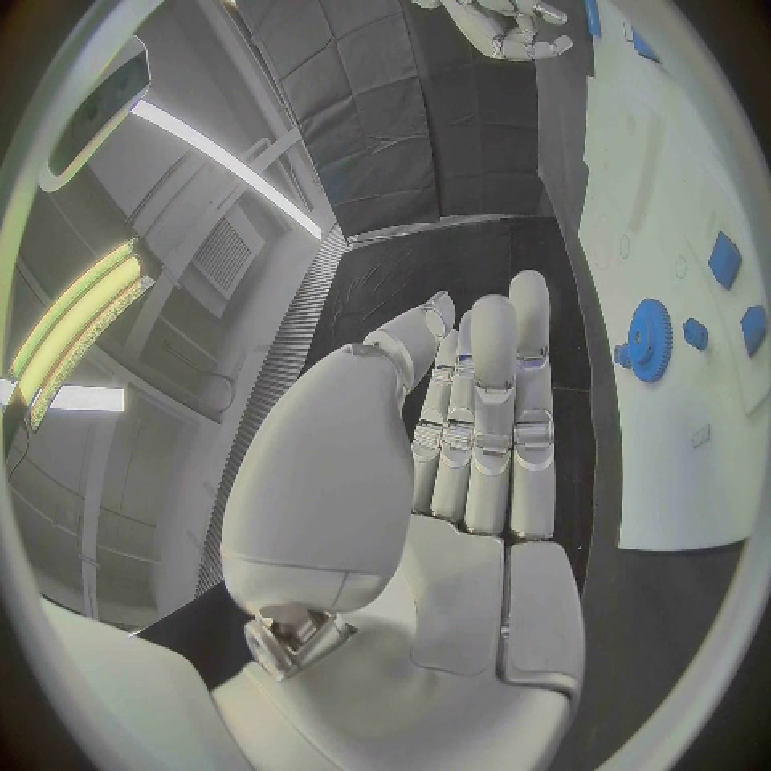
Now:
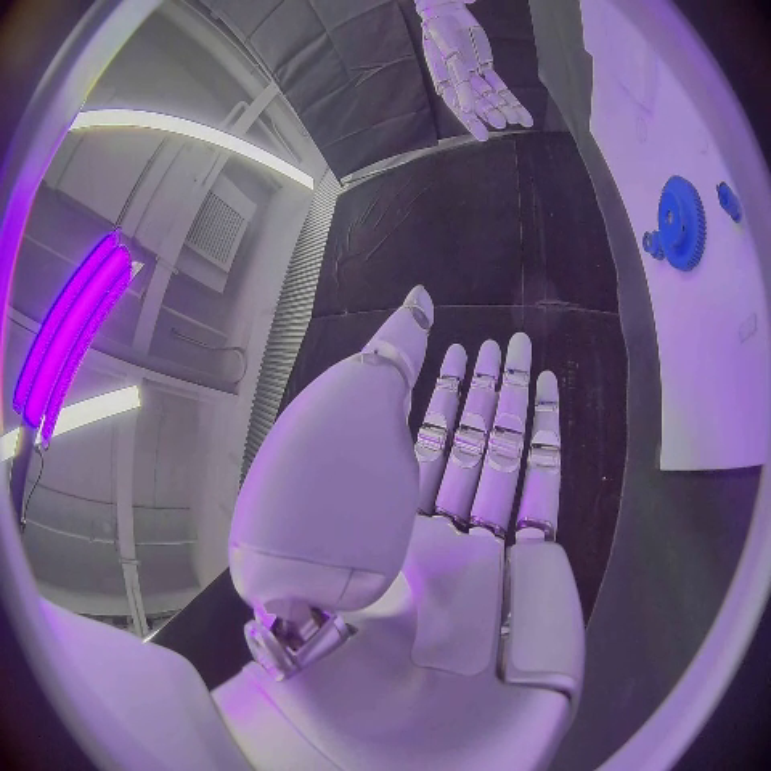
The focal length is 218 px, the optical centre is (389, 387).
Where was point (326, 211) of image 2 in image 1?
[330, 264]
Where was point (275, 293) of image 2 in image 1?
[271, 332]
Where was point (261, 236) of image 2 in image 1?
[264, 274]
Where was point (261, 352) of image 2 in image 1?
[250, 387]
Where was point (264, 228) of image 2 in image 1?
[268, 267]
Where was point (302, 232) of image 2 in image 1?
[305, 279]
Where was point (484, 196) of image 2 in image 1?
[478, 277]
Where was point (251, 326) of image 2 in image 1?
[243, 360]
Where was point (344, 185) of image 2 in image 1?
[350, 244]
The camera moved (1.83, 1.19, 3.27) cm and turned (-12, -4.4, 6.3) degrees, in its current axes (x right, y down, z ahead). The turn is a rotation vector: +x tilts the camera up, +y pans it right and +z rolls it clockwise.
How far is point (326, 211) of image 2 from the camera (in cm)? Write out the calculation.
Match in image 1: (330, 264)
Lens distortion: too large to triangulate
Estimated depth ≈ 123.9 cm
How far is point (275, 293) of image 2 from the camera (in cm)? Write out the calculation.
Match in image 1: (271, 332)
Lens distortion: too large to triangulate
Estimated depth ≈ 141.6 cm
